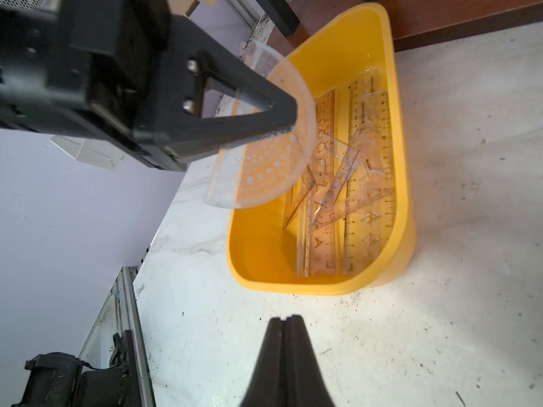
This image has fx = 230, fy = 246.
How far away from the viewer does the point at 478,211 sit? 14.8 cm.
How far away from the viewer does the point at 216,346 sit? 28.9 cm.
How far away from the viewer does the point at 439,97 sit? 19.1 cm.
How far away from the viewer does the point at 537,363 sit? 11.2 cm.
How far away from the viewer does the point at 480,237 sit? 14.3 cm.
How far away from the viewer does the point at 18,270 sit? 54.3 cm.
